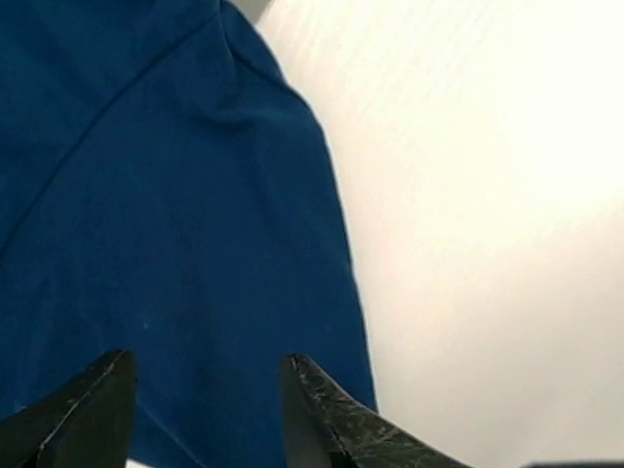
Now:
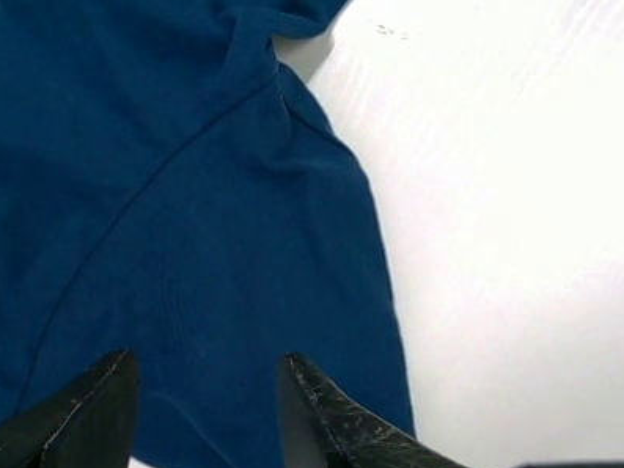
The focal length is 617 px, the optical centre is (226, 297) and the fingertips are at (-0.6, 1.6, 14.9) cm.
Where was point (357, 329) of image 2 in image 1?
[313, 294]
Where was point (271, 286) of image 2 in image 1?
[219, 250]
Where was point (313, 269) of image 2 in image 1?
[265, 230]
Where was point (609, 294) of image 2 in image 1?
[577, 253]
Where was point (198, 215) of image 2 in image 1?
[138, 173]
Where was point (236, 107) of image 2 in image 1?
[174, 49]
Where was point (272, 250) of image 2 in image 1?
[220, 210]
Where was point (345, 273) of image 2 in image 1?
[299, 234]
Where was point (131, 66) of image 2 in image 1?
[56, 4]
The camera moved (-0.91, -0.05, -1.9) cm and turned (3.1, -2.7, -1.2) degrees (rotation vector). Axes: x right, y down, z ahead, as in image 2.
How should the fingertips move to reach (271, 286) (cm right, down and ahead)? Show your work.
Same point in image 1: (219, 250)
Lens distortion: small
With the camera's turn undone = (219, 250) rotated by (-3.1, 2.7, 1.2) degrees = (249, 284)
Parallax in x = 249 - 271 = -22 px
Pixels from centre = 249 - 226 = 23 px
Depth = (focal length * move right - pixels from centre * move ahead) / parallax = (617 * (-0.91) - 23 * (-1.9)) / (-22) = (-561.47 - (-43.7)) / (-22) = -517.77 / (-22) = 23.5 cm
Right of the camera = (x - centre x) * depth / focal length = (271 - 226) * 23.5 / 617 = 1.7 cm
Down from the camera = (y - centre y) * depth / focal length = (286 - 297) * 23.5 / 617 = -0.4 cm
Offset = (right, down, depth) - fingertips = (1.7, -0.4, 23.5) - (-0.6, 1.6, 14.9) = (2.3, -2.0, 8.6) cm
Between the fingers? no
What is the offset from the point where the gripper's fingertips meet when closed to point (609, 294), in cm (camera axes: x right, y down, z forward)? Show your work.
Same point in image 1: (577, 253)
Lens distortion: small
With the camera's turn undone = (577, 253) rotated by (-3.1, 2.7, 1.2) degrees = (616, 294)
Parallax in x = 616 - 609 = 7 px, too small to triangulate
Depth: about 21.8 cm
Right of the camera: about 13.7 cm
Down from the camera: about -0.1 cm
Offset = (right, down, depth) - fingertips = (13.7, -0.1, 21.8) - (-0.6, 1.6, 14.9) = (14.3, -1.7, 6.9) cm
Between the fingers? no
